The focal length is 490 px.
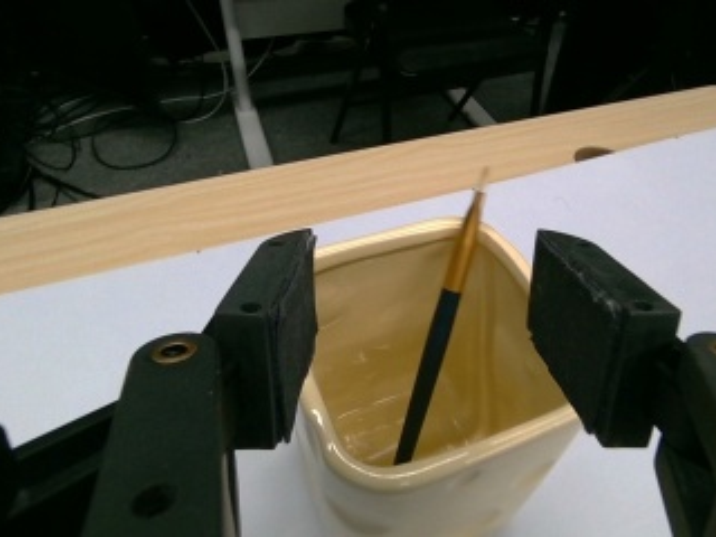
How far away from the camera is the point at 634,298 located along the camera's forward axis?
7.7cm

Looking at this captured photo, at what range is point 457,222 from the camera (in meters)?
0.171

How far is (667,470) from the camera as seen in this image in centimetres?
7.0

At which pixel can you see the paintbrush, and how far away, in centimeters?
[439,327], 16.8 centimeters

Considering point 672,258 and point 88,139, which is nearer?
point 672,258

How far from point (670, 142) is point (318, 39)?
194.3cm

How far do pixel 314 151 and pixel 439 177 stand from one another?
3.979 ft

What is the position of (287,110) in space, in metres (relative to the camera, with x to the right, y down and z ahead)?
(-0.245, -0.557, 1.734)

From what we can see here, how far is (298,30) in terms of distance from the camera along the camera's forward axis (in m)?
1.544

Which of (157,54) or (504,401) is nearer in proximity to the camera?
(504,401)

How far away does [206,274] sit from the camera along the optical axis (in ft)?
0.985

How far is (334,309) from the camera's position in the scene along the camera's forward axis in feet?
0.596

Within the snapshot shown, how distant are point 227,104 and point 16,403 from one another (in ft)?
5.484

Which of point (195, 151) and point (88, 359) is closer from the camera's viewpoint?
point (88, 359)

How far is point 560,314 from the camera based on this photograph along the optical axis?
9.4cm

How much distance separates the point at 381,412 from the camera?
0.230 m

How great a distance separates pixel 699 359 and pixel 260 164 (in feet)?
4.849

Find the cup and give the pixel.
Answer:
[444,446]

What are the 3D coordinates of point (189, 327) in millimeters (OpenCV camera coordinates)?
(-93, 33, 276)
